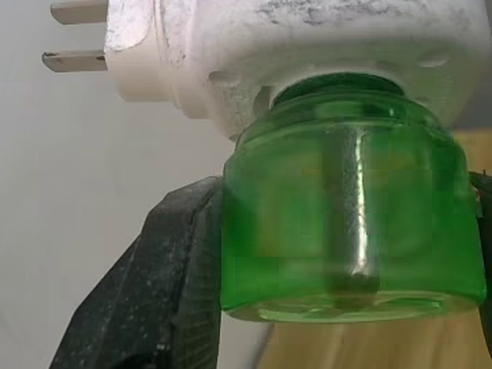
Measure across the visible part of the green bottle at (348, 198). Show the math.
Real size: about 3.9 cm
Opposite edges: (223, 198), (474, 198)
Size in the image = 474 - 223 = 251 px
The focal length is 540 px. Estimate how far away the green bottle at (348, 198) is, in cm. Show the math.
Distance = focal length * real size / size in the image = 540 * 3.9 / 251 = 8.4 cm
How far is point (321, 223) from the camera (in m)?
0.08
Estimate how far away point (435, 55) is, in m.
0.09
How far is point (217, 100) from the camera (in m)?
0.09
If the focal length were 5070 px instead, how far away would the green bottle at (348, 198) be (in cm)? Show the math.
Distance = focal length * real size / size in the image = 5070 * 3.9 / 251 = 78.8 cm
